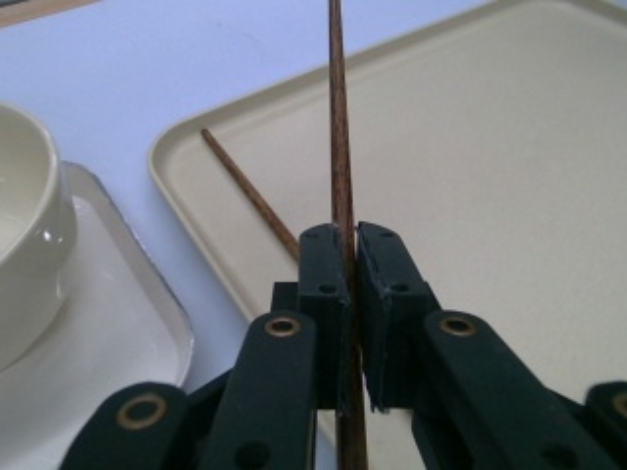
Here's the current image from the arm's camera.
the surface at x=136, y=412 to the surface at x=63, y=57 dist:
339 millimetres
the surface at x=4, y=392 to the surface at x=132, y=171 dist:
124 millimetres
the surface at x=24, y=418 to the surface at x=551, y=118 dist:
314 millimetres
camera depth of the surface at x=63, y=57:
307 millimetres
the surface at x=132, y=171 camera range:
235 millimetres
